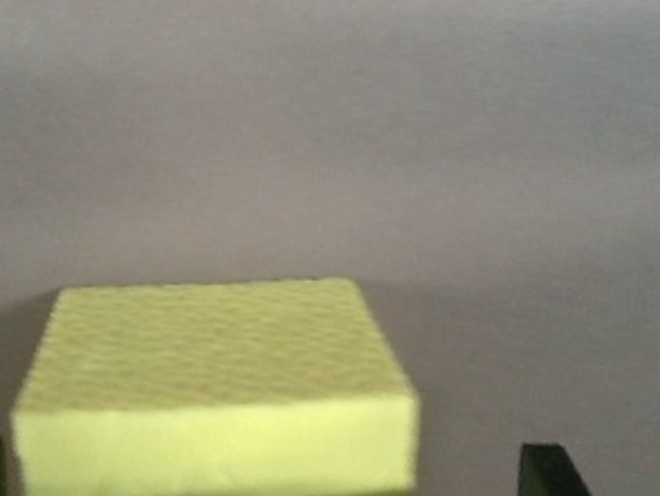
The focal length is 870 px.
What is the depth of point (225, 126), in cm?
17.8
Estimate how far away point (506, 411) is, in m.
0.198
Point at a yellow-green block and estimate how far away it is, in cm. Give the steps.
Pixel: (214, 436)
Edge pixels: (25, 484), (411, 484)
Apparent size = 411 - 25 = 386 px
True size: about 5.7 cm
Distance from the camera = focal length * true size / apparent size = 870 * 5.7 / 386 = 12.8 cm
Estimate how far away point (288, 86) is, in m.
0.178
